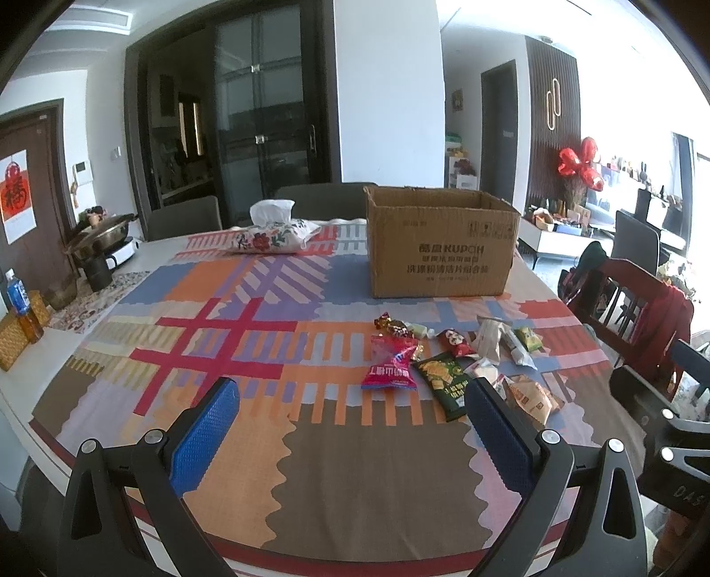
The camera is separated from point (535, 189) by 2032 mm.
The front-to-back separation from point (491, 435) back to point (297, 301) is 360 mm.
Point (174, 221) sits 912 mm from the camera.
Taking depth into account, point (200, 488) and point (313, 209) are 829 mm apart.
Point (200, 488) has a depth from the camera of 179 mm.
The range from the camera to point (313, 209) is 857 mm.
